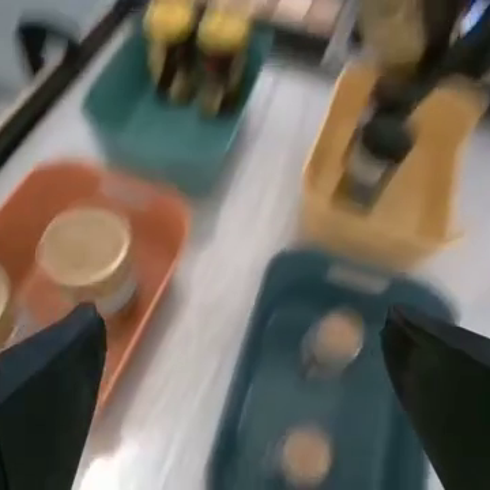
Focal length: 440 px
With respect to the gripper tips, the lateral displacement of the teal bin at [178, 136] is 0.039m left.
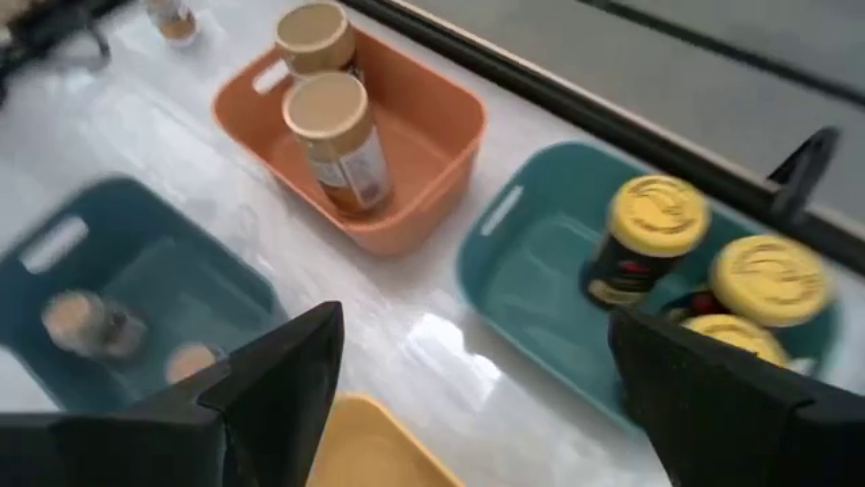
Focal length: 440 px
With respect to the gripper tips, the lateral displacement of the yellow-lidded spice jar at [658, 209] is 0.115m right.
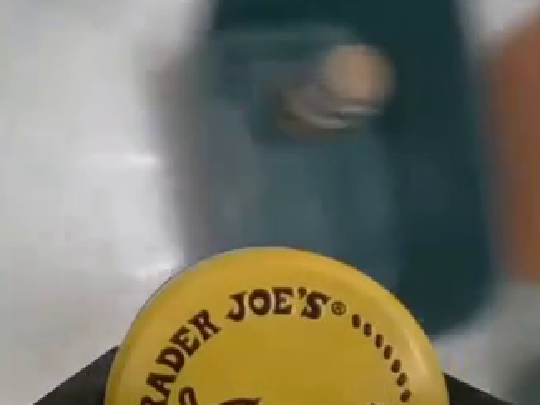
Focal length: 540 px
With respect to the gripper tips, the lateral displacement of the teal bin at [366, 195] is 0.093m right.
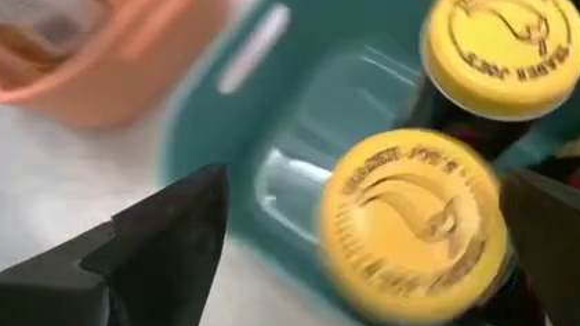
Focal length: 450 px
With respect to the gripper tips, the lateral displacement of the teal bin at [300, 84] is 0.024m left.
